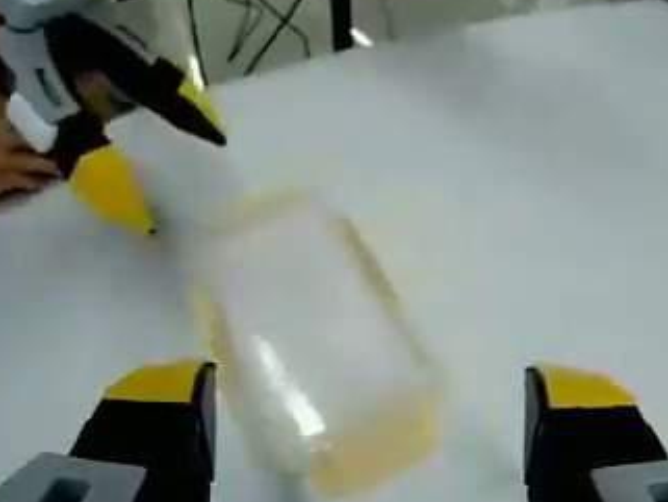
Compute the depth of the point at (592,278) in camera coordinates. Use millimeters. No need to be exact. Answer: 246
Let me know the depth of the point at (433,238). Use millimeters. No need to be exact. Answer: 280
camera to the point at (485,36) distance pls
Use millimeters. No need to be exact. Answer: 471
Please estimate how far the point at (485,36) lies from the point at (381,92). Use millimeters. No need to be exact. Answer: 194
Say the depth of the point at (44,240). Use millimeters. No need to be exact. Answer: 303
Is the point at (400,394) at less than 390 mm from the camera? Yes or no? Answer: Yes.
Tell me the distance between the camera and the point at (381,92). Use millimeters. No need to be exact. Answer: 397
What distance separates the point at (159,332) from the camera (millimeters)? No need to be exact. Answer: 250
